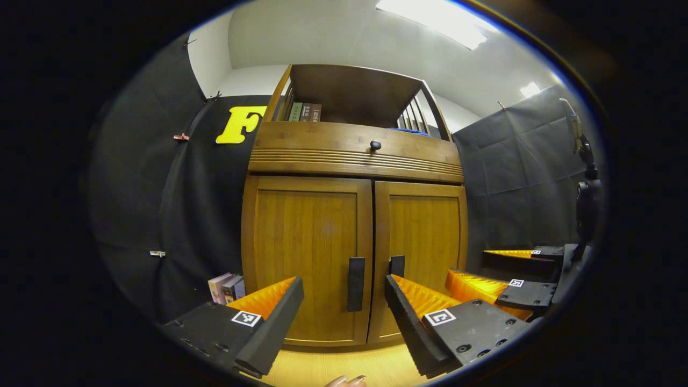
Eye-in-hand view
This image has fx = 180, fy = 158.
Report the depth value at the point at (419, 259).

0.352 m

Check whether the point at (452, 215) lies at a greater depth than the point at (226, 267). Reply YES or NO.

NO

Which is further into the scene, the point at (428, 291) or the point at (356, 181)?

the point at (356, 181)

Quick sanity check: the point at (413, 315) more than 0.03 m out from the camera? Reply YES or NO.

YES

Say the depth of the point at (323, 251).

0.339 m

